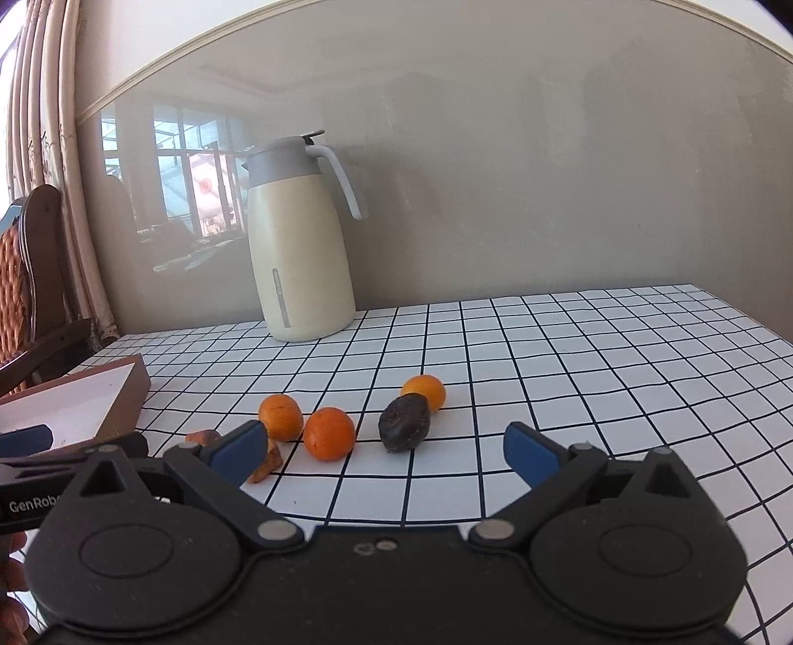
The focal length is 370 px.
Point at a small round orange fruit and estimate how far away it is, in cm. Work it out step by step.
Pixel: (328, 437)
Edge pixels: (329, 407), (329, 461)
Apparent size = 461 - 407 = 54 px
Actual size ~ 3.9 cm
Depth = focal length * actual size / apparent size = 370 * 3.9 / 54 = 26.7 cm
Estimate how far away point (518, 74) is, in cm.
42.8
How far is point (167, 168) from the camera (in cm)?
55.7
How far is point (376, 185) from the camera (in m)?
0.528
